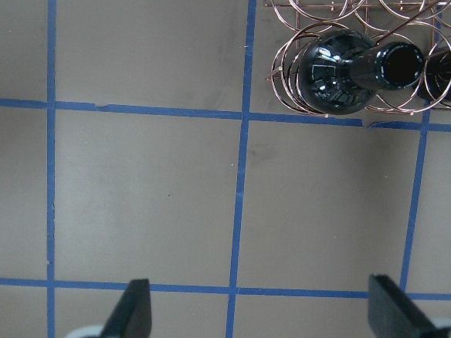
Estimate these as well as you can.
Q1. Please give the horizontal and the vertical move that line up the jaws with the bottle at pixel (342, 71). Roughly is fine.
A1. right 73 mm, then up 110 mm

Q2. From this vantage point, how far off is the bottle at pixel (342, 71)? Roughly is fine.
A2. 272 mm

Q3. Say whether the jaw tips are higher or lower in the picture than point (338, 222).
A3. lower

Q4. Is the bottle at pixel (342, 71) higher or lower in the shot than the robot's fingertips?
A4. higher

